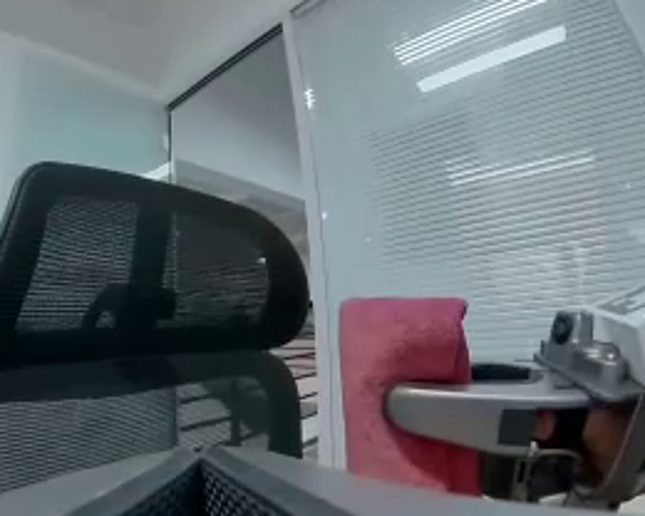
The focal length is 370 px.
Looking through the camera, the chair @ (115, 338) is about 30.1 cm away.
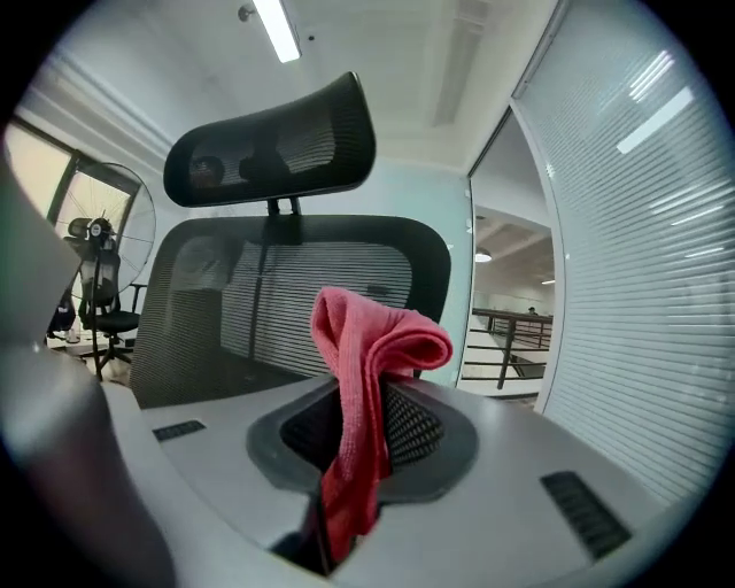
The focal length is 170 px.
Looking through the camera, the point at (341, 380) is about 8.5 cm away.
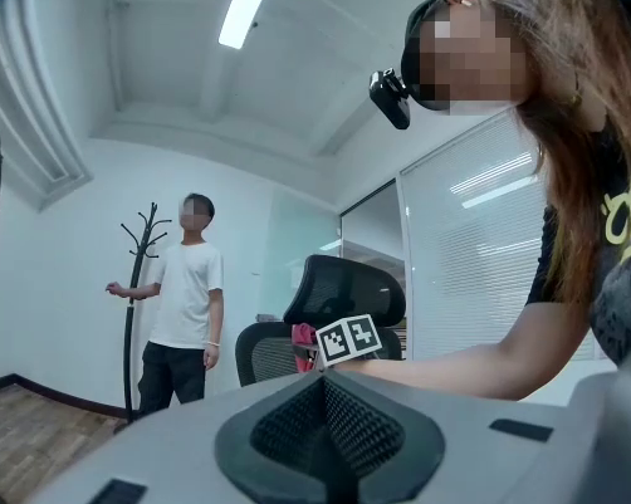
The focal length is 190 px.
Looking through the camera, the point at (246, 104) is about 206.1 cm away.
